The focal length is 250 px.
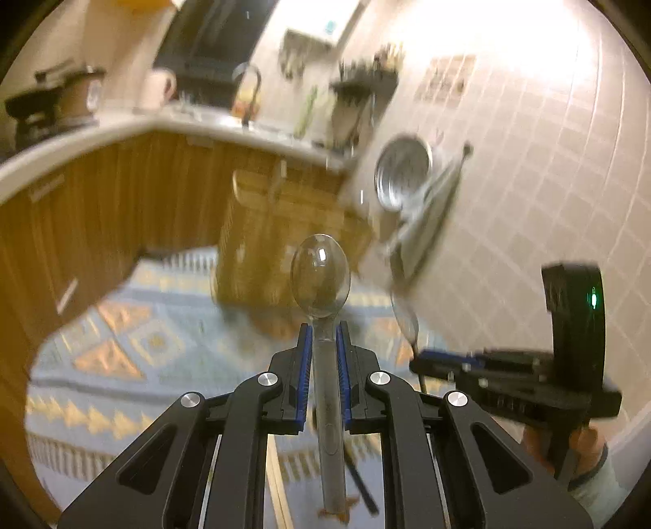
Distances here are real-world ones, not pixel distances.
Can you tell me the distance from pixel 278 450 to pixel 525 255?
56.3 centimetres

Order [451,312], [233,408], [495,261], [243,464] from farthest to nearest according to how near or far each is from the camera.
1. [451,312]
2. [495,261]
3. [233,408]
4. [243,464]

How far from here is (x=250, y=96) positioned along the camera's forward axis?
49.31 inches

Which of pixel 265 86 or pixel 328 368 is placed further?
pixel 265 86

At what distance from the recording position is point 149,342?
20.4 cm

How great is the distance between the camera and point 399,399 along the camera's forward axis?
71 mm

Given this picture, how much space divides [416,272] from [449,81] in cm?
70.5

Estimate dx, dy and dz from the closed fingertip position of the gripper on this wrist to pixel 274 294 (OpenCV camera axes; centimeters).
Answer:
(-6.5, -0.3, 18.4)

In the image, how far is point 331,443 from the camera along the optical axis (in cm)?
9.8

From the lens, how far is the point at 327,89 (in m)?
1.383

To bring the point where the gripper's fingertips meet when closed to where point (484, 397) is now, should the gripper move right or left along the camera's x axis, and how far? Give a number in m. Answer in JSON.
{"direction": "right", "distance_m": 0.095}

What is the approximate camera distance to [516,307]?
420 millimetres

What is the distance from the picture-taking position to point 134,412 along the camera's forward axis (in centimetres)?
14.2

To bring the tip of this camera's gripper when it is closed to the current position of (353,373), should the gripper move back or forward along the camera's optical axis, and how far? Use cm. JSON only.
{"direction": "back", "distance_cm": 4.2}

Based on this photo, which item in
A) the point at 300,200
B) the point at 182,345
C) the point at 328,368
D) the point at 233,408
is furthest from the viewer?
the point at 300,200

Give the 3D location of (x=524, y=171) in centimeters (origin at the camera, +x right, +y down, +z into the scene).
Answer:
(46.3, -22.8, 41.2)

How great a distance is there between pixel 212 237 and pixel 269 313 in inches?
43.89

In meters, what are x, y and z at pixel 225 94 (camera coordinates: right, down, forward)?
(-0.675, -1.178, 1.275)

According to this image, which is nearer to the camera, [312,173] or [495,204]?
[495,204]

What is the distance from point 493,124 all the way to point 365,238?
1.865 ft

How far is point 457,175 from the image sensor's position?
600 mm

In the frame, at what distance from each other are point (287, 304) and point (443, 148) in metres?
0.688

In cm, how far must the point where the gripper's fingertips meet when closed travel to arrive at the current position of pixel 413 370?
10.2

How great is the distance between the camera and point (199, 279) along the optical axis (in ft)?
1.014

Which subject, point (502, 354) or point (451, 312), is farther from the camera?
point (451, 312)

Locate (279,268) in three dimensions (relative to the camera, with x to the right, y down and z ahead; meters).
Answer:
(-0.054, -0.002, 0.290)

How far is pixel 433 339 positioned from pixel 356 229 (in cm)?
28.3
